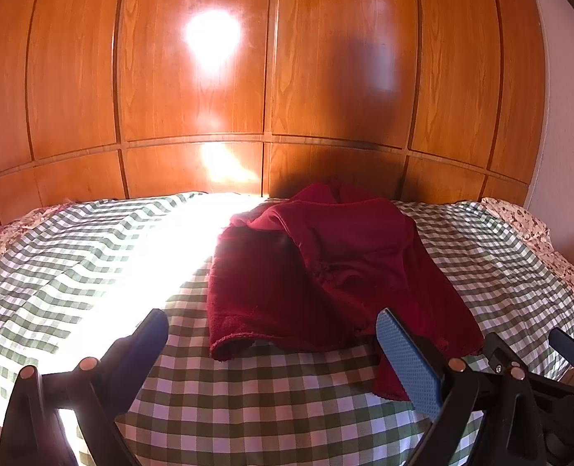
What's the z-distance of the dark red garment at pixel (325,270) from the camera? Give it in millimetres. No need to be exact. 285 millimetres.
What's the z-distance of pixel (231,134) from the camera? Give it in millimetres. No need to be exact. 533 millimetres.
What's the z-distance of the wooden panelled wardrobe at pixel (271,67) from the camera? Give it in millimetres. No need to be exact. 463 millimetres.
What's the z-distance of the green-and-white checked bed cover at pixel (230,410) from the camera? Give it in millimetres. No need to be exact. 167 millimetres.
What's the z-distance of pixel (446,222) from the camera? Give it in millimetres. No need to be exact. 515 millimetres.
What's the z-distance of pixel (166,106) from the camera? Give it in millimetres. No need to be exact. 477 millimetres.
